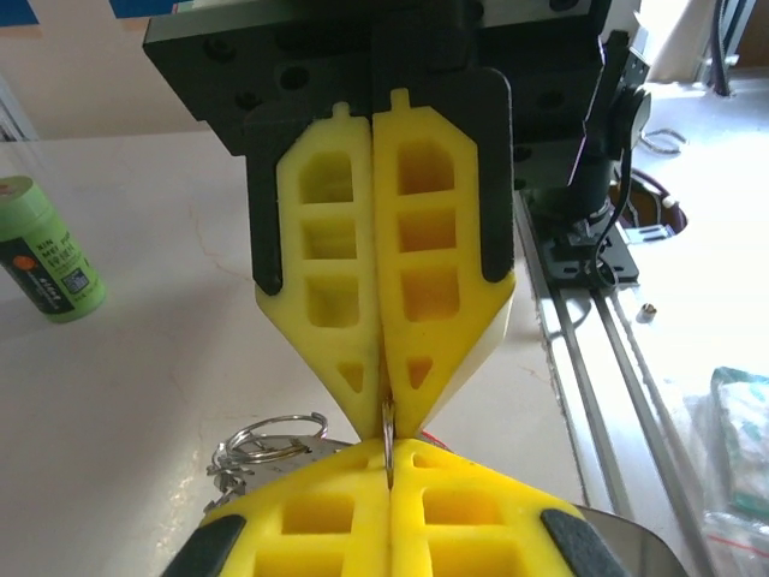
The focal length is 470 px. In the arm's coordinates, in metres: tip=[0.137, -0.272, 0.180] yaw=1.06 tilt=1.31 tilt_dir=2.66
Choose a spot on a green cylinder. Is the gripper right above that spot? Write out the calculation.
Green cylinder: pixel (41, 255)
Where the gripper would land: (393, 463)
Gap right in the picture ≈ -0.264 m
Gap up in the picture ≈ 0.224 m
Picture right, in the arm's axes = (cos(yaw), sin(yaw)) = (cos(1.06), sin(1.06)) = (0.489, 0.872)
Picture up, in the arm's axes = (-sin(yaw), cos(yaw)) = (-0.872, 0.489)
Move = gap right × picture right + gap up × picture up = -0.264 × (0.489, 0.872) + 0.224 × (-0.872, 0.489) = (-0.324, -0.121) m
New position = tip + move = (0.137, -0.272) + (-0.324, -0.121) = (-0.187, -0.393) m
Distance to move = √((-0.324)² + (-0.121)²) = 0.346 m
Lined up (within 0.02 m)? 0.346 ≥ 0.02, so no
